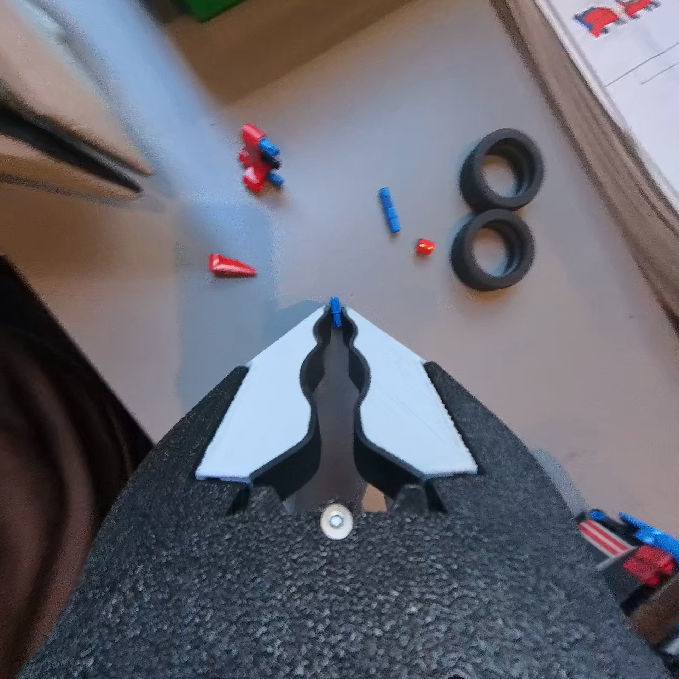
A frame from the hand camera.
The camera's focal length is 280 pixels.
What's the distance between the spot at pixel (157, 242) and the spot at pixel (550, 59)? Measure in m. 0.236 metres or so.
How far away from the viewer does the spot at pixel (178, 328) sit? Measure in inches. It's about 5.8 inches away.
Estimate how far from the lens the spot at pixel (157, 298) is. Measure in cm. Roughly 14.5 centimetres.
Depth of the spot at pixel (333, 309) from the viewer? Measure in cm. 14.6 centimetres.
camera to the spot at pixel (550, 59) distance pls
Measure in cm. Somewhere near 15.9 centimetres.
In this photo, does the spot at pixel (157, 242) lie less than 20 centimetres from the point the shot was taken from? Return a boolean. true
